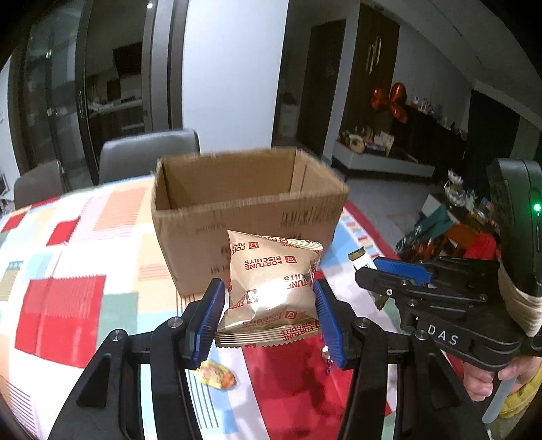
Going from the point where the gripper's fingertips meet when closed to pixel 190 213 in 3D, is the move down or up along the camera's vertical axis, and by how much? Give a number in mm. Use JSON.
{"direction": "up", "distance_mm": 51}

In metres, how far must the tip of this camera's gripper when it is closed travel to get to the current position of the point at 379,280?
0.082

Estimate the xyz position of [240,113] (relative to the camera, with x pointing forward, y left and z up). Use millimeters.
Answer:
(1161, 176, 740)

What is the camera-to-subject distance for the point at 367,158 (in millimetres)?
2086

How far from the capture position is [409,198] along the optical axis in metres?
2.228

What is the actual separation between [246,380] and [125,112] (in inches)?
139.29

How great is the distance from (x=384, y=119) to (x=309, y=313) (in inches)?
113.43

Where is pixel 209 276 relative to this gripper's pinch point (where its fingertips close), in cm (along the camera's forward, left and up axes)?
(12.7, 7.6, -2.5)

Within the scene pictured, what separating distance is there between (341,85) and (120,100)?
3311 millimetres

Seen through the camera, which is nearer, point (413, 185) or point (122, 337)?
point (122, 337)

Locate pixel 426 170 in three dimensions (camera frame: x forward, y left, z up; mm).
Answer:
(2504, -2514, 946)

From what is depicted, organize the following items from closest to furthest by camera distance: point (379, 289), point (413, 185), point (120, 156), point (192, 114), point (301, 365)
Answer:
point (379, 289), point (301, 365), point (120, 156), point (192, 114), point (413, 185)

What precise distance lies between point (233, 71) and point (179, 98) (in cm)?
36.1

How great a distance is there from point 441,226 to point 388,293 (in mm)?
497

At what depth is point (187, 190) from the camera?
0.318 metres

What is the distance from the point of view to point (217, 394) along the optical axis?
18.2cm

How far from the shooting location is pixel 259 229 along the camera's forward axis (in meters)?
0.231

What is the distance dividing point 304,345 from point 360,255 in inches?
5.95

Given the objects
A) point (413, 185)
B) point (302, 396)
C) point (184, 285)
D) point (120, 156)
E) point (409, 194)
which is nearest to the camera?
point (302, 396)

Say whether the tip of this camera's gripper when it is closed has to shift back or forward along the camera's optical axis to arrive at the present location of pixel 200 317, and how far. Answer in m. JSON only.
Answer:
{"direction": "back", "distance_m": 0.049}

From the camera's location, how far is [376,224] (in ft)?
5.579

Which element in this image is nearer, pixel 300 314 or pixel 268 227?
pixel 300 314

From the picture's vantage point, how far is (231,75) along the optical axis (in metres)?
0.976

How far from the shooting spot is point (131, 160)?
0.545m

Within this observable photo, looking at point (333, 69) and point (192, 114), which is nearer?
point (192, 114)

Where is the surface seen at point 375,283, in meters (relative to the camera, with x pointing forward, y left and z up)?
(0.137, -0.080, -0.040)

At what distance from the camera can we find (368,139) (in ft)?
7.055
